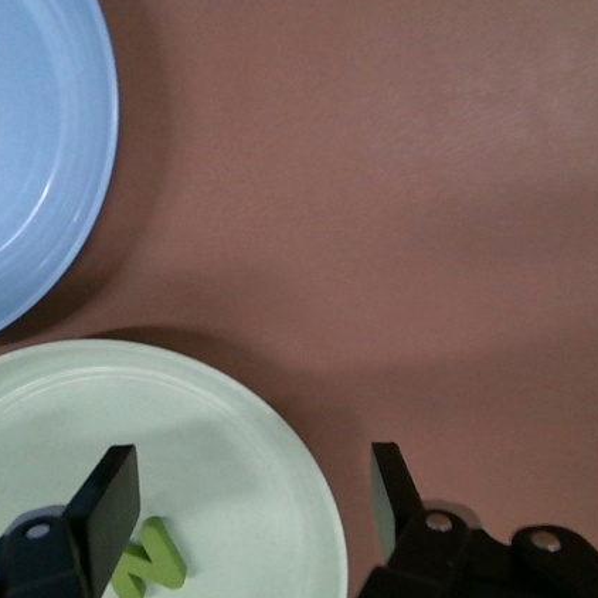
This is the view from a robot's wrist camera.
How far forward until the jaws are level with the green letter near x=149, y=563, in centimetres?
around 6.1 centimetres

Left or right of the claw is the green letter near x=149, y=563?
left

In the robot's wrist image, does the tool tip move up or down to aim at the green letter near x=149, y=563?
down

